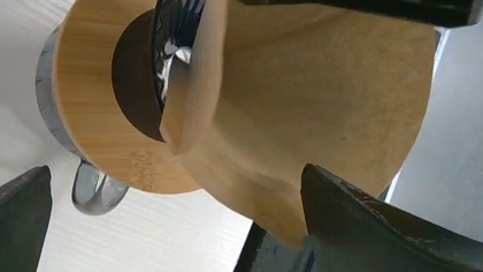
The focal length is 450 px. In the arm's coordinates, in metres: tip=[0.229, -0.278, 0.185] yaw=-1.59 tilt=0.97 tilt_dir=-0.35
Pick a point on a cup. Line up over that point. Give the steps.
Cup: at (92, 84)
Where the gripper would land: (115, 162)
Gap right in the picture ≈ -0.011 m
Gap up in the picture ≈ 0.037 m
Picture right, in the arm's axes = (cos(yaw), sin(yaw)) = (cos(-1.59), sin(-1.59)) = (-0.019, -1.000)
Picture up, in the arm's axes = (-sin(yaw), cos(yaw)) = (1.000, -0.019)
Move = gap right * picture right + gap up * picture up = -0.011 * (-0.019, -1.000) + 0.037 * (1.000, -0.019) = (0.037, 0.010) m
Goal = tip + move = (0.229, -0.278) + (0.037, 0.010) = (0.266, -0.268) m
Distance to move = sqrt(0.037^2 + 0.010^2) = 0.038 m
Lined up before the move (within 0.02 m)? 0.038 >= 0.02, so no
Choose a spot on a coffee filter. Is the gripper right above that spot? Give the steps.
Coffee filter: at (315, 107)
Where the gripper would land: (115, 162)
Gap right in the picture ≈ 0.062 m
Gap up in the picture ≈ 0.024 m
Picture right, in the arm's axes = (cos(yaw), sin(yaw)) = (cos(-1.59), sin(-1.59)) = (-0.019, -1.000)
Picture up, in the arm's axes = (-sin(yaw), cos(yaw)) = (1.000, -0.019)
Move = gap right * picture right + gap up * picture up = 0.062 * (-0.019, -1.000) + 0.024 * (1.000, -0.019) = (0.023, -0.062) m
Goal = tip + move = (0.229, -0.278) + (0.023, -0.062) = (0.252, -0.340) m
Distance to move = sqrt(0.023^2 + (-0.062)^2) = 0.066 m
Lined up (within 0.02 m)? 0.066 >= 0.02, so no
